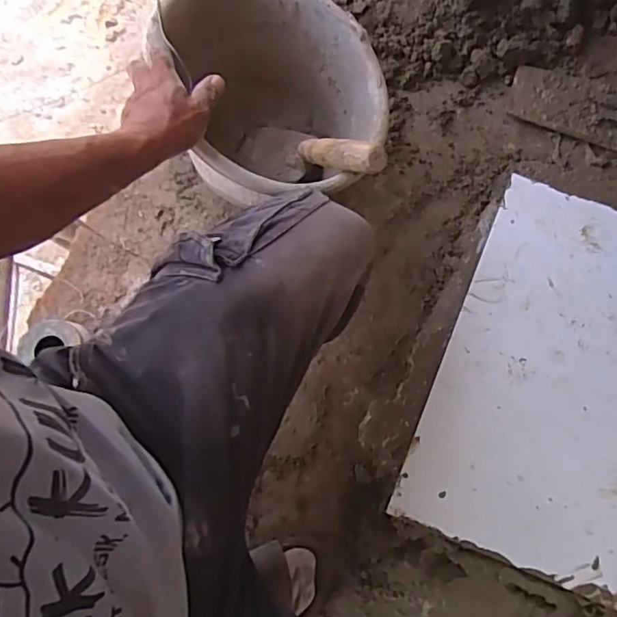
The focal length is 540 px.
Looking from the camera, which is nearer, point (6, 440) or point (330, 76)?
point (6, 440)

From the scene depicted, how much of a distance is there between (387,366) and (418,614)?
315 millimetres

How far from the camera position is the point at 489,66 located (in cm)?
80.5

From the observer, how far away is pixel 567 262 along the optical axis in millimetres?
708

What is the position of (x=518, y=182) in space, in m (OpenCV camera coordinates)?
(0.308, -0.185, 0.746)

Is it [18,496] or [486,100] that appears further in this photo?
[486,100]

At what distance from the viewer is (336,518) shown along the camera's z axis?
2.364ft

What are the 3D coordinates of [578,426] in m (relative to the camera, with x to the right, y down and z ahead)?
(0.353, 0.154, 0.664)

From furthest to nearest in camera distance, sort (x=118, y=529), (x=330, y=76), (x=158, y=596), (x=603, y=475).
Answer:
(x=330, y=76) > (x=603, y=475) > (x=158, y=596) > (x=118, y=529)

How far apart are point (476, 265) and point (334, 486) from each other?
0.357 metres

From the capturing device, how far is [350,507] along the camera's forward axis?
0.720 metres

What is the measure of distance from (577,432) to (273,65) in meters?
0.660

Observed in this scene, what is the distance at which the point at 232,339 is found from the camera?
504 mm

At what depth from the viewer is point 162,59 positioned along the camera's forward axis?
58.3 cm

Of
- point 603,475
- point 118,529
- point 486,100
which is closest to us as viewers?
point 118,529

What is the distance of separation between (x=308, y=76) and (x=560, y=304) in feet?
1.587

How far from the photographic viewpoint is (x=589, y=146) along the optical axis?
76.5 cm

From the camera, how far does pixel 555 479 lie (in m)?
0.657

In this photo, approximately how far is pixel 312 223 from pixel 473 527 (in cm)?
43.0

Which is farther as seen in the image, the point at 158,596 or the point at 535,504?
the point at 535,504

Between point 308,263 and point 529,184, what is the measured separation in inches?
16.11

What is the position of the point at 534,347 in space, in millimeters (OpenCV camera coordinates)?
(306, 53, 694)

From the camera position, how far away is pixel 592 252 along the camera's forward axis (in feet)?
2.312
